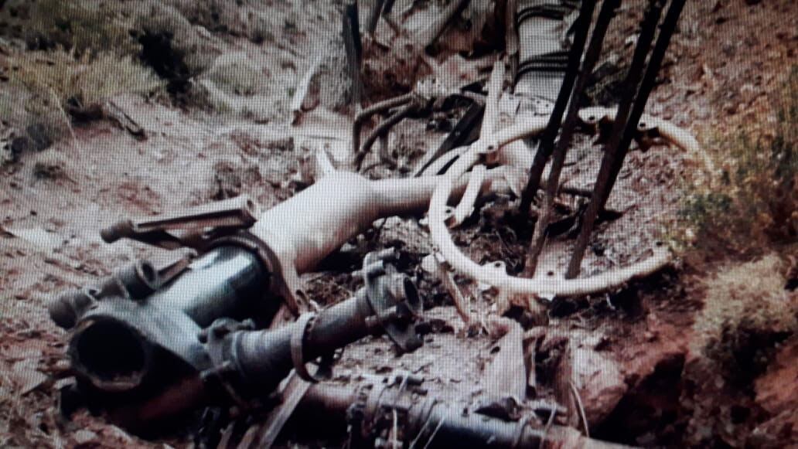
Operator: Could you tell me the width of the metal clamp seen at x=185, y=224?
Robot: 0.2 feet
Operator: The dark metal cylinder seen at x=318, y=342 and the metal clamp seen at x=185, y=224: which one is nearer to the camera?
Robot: the dark metal cylinder
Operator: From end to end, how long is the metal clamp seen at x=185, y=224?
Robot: 1.0 feet
